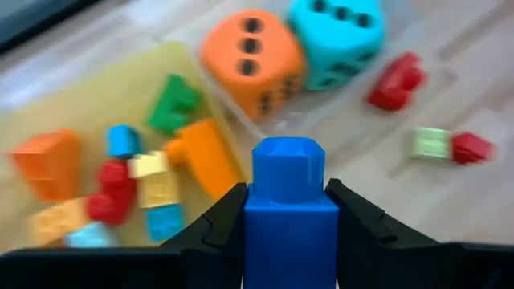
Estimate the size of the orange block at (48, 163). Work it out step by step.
Physical size ≈ 7.1 cm
Edges: (42, 134), (56, 201)
Size in pixels = √((56 − 42)² + (201 − 134)²) = 68 px
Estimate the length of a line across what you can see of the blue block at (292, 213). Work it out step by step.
Physical size ≈ 2.9 cm
Edges: (245, 212), (337, 214)
Size in pixels = √((337 − 245)² + (214 − 212)²) = 92 px
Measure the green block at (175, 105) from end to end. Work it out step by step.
Physical size ≈ 6.0 cm
Edges: (162, 132), (186, 84)
Size in pixels = √((186 − 162)² + (132 − 84)²) = 54 px
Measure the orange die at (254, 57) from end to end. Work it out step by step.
Physical size ≈ 10.1 cm
Edges: (224, 21), (289, 97)
Size in pixels = √((289 − 224)² + (97 − 21)²) = 100 px
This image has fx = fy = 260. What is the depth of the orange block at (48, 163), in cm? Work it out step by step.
Depth = focal length × physical size ÷ size in pixels = 260 × 7.1 ÷ 68 = 27.1 cm
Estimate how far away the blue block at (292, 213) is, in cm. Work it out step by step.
Depth = focal length × physical size ÷ size in pixels = 260 × 2.9 ÷ 92 = 8.2 cm
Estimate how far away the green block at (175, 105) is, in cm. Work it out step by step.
Depth = focal length × physical size ÷ size in pixels = 260 × 6.0 ÷ 54 = 28.9 cm
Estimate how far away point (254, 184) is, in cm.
9.3
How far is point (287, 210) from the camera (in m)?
0.08
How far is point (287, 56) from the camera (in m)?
0.23
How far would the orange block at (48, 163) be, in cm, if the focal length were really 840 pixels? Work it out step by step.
Depth = focal length × physical size ÷ size in pixels = 840 × 7.1 ÷ 68 = 87.7 cm
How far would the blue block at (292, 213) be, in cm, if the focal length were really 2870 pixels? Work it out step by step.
Depth = focal length × physical size ÷ size in pixels = 2870 × 2.9 ÷ 92 = 90.5 cm
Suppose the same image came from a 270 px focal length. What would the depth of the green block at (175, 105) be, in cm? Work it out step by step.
Depth = focal length × physical size ÷ size in pixels = 270 × 6.0 ÷ 54 = 30.0 cm
